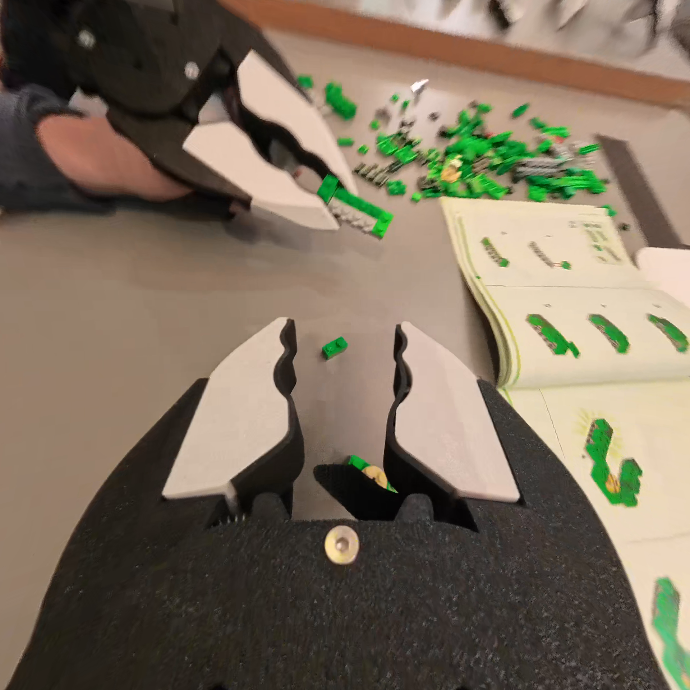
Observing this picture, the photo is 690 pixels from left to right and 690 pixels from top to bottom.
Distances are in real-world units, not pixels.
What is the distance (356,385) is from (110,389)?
15.2 cm

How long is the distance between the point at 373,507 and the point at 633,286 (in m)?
0.293

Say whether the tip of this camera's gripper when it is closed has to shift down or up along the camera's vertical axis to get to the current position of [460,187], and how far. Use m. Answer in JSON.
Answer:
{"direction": "up", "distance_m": 0.150}

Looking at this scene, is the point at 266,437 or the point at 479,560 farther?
the point at 266,437

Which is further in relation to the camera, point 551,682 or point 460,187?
point 460,187

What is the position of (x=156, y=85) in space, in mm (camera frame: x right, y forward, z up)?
(-92, 141, 127)

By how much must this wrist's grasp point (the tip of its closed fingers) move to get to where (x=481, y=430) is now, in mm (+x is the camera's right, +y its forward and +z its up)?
(35, -68, -32)

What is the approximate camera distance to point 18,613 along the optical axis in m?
0.133

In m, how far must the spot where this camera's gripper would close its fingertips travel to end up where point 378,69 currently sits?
0.390

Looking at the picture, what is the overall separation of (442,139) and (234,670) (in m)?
0.407

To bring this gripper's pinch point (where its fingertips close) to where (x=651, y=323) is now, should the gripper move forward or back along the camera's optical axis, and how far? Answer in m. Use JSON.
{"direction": "forward", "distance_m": 0.078}

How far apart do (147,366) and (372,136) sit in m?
0.304

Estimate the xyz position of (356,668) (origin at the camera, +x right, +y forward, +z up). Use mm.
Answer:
(2, 38, -42)

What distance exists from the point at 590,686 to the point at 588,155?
0.473 meters

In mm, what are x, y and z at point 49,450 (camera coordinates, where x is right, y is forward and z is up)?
(-162, 159, -58)

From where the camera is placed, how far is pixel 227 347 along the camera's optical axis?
0.196 m

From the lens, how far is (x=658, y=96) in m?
0.414

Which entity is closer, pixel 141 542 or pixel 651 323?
pixel 141 542

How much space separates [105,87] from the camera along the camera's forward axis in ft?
0.441

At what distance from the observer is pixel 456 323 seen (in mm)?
229

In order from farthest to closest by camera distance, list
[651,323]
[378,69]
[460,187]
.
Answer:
[378,69], [460,187], [651,323]

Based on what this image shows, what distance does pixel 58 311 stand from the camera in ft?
0.621

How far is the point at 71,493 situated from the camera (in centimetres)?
15.3

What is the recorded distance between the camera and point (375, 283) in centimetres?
23.3

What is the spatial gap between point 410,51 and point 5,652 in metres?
0.611

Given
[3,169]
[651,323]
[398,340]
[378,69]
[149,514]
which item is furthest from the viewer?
[378,69]

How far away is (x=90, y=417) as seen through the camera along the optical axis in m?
0.168
